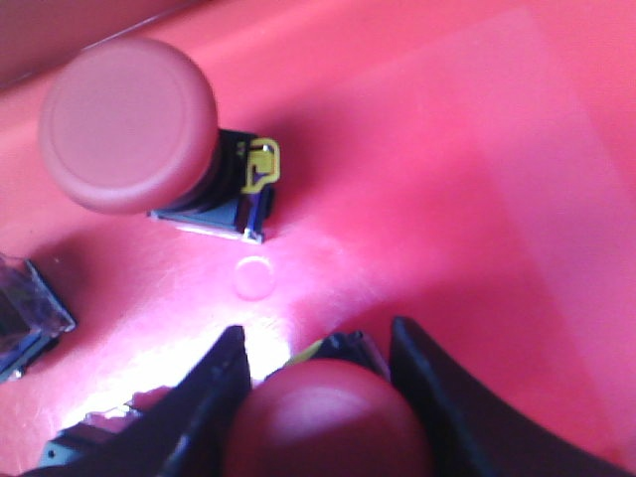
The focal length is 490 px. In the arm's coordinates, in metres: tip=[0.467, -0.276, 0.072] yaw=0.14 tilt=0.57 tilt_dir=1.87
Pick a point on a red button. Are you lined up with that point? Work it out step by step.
Red button: at (328, 417)
Where the gripper would land: (327, 361)
Gap right in the picture: about 0.003 m
Gap up in the picture: about -0.006 m
Picture right, in the arm's axes = (cos(yaw), sin(yaw)) = (cos(0.14), sin(0.14)) = (0.990, 0.140)
Picture up, in the arm's axes = (-sin(yaw), cos(yaw)) = (-0.140, 0.990)
Move = gap right * picture right + gap up * picture up = 0.003 * (0.990, 0.140) + (-0.006) * (-0.140, 0.990) = (0.004, -0.006) m
Target = tip + move = (0.467, -0.276) + (0.004, -0.006) = (0.471, -0.282) m
Distance to move = sqrt(0.004^2 + (-0.006)^2) = 0.007 m
Lined up (within 0.02 m)? 0.007 < 0.02, so yes
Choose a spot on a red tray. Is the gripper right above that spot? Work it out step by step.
Red tray: at (476, 149)
Where the gripper would land: (327, 361)
Gap right in the picture: about 0.048 m
Gap up in the picture: about 0.066 m
Picture right, in the arm's axes = (cos(yaw), sin(yaw)) = (cos(0.14), sin(0.14)) = (0.990, 0.140)
Picture up, in the arm's axes = (-sin(yaw), cos(yaw)) = (-0.140, 0.990)
Move = gap right * picture right + gap up * picture up = 0.048 * (0.990, 0.140) + 0.066 * (-0.140, 0.990) = (0.038, 0.072) m
Target = tip + move = (0.467, -0.276) + (0.038, 0.072) = (0.505, -0.204) m
Distance to move = sqrt(0.038^2 + 0.072^2) = 0.081 m
Lined up (within 0.02 m)? 0.081 >= 0.02, so no
